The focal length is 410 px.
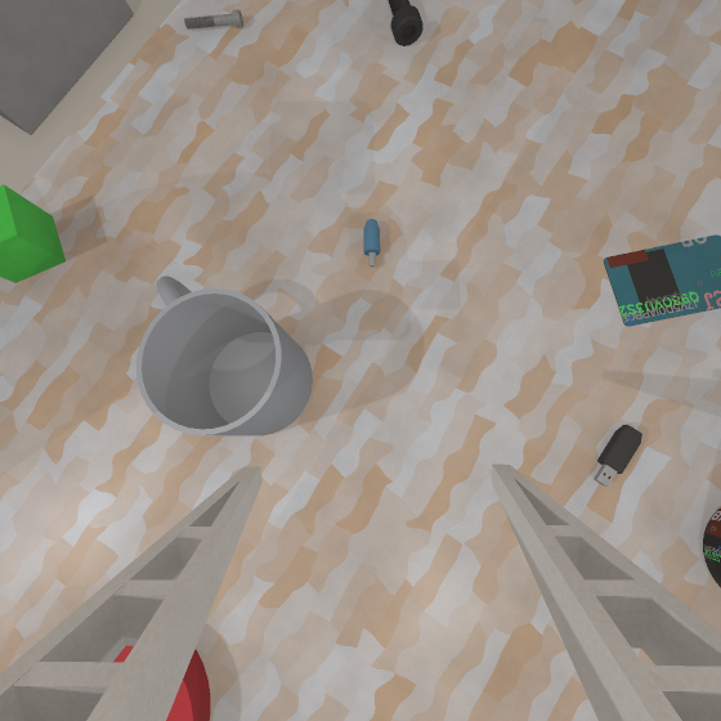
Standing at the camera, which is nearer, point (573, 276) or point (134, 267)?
point (573, 276)

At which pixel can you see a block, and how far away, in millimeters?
[26,238], 302 millimeters

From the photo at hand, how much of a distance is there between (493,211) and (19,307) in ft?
1.269

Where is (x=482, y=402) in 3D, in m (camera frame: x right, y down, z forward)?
(0.087, 0.030, 0.292)

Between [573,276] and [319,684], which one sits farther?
[573,276]

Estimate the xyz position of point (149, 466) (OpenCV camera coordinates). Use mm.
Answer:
(-154, 78, 302)

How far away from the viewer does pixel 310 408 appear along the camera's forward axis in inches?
11.84

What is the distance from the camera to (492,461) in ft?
0.933

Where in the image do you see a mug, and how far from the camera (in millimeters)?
(220, 365), 308 millimeters

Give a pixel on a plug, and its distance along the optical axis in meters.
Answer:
(617, 453), 0.268 meters

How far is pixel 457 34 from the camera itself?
0.351 meters

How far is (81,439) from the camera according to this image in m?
0.309

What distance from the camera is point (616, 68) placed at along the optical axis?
33.3 cm

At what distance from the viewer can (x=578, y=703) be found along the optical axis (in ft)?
0.834

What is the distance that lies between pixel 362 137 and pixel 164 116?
0.576 ft

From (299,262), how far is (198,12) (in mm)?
266

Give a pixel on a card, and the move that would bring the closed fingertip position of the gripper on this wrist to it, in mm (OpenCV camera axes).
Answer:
(667, 280), offset (218, -89, 187)

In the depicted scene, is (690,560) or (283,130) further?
(283,130)

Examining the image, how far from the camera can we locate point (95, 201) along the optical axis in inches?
13.65

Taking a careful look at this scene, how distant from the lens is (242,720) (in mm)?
266

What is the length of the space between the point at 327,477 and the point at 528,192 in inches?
10.40

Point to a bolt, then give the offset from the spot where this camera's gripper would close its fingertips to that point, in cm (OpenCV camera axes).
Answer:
(406, 22), offset (3.3, -30.2, 21.9)
